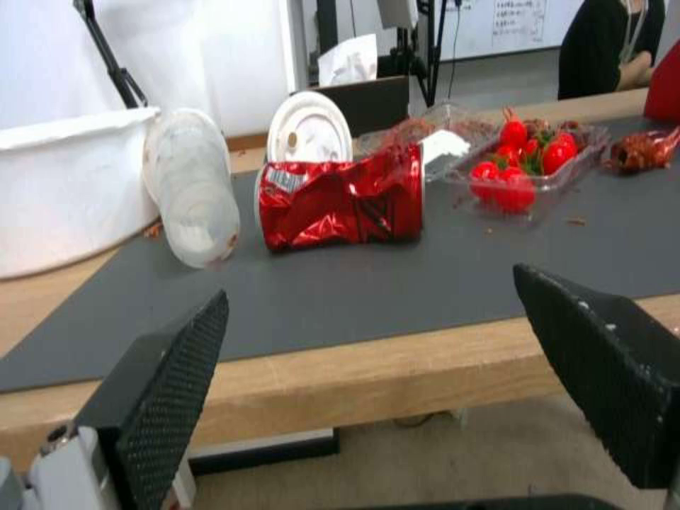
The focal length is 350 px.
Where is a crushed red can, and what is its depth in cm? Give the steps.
Location: (367, 200)
Opposite edges: (255, 205), (423, 191)
Size in the image = √((423 − 255)² + (205 − 191)²) = 169 px
Physical size ≈ 12.9 cm
Distance from the camera = focal length × physical size ÷ size in the image = 350 × 12.9 ÷ 169 = 26.7 cm
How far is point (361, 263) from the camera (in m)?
0.263
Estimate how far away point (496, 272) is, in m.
0.233
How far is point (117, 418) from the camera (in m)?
0.067
